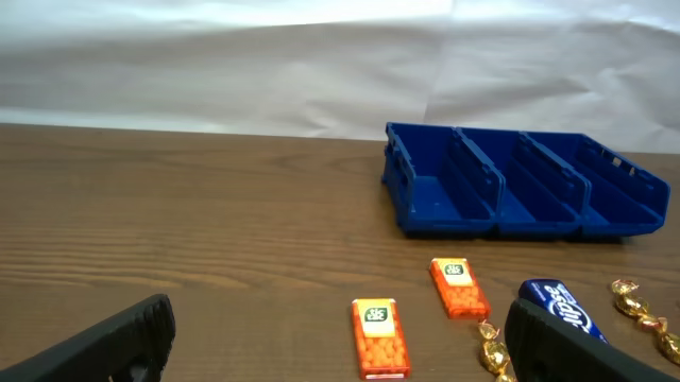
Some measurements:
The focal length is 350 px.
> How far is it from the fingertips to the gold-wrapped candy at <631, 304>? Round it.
Looks like 37 centimeters.
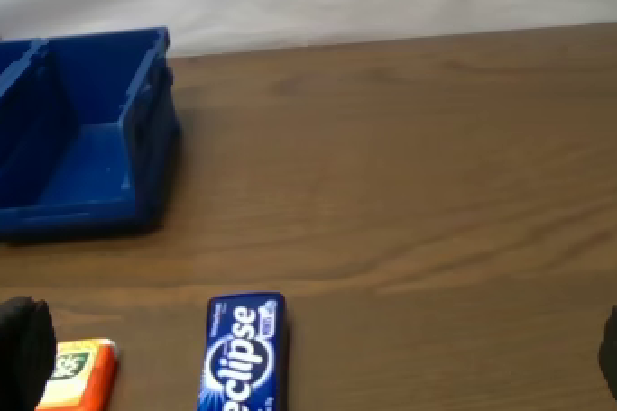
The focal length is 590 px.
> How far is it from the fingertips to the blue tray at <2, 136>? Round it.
Looks like 35 centimeters.
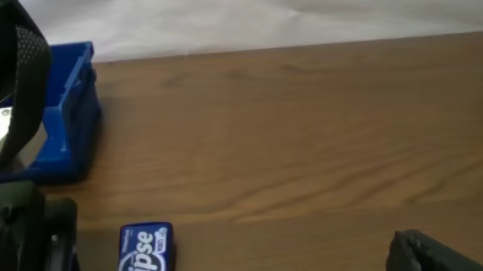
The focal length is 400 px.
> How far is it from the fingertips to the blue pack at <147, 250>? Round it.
Looks like 18 centimeters.
